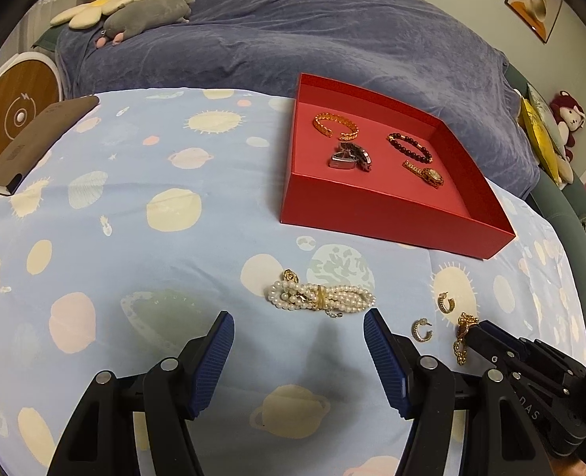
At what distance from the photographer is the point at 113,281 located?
0.13 metres

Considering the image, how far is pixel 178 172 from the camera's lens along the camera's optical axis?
193 mm

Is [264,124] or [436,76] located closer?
[264,124]

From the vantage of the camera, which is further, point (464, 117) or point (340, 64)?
point (464, 117)

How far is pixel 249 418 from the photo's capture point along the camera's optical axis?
0.10 m

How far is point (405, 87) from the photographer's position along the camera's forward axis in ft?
2.06

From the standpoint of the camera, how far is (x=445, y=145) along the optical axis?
30.6 centimetres

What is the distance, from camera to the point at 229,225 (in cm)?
17.4

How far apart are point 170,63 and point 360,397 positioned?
91.3 cm

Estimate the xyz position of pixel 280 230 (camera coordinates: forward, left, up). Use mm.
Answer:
(181, 9, 6)

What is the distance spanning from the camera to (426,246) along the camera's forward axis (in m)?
0.20

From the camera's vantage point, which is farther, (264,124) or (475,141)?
(475,141)

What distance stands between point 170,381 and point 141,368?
0.07 meters

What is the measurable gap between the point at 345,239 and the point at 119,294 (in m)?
0.17

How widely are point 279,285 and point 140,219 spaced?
118mm

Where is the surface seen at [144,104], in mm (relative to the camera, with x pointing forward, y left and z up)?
(255, 204, 186)

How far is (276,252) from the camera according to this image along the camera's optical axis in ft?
0.55

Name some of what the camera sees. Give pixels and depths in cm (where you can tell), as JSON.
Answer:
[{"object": "silver watch", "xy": [350, 155], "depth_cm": 24.6}, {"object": "purple blanket", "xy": [298, 40]}, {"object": "gold watch", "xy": [426, 174], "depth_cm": 26.3}, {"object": "brown case", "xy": [38, 142]}, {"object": "gold chain necklace", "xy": [462, 335]}, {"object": "pearl bracelet", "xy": [321, 297]}]
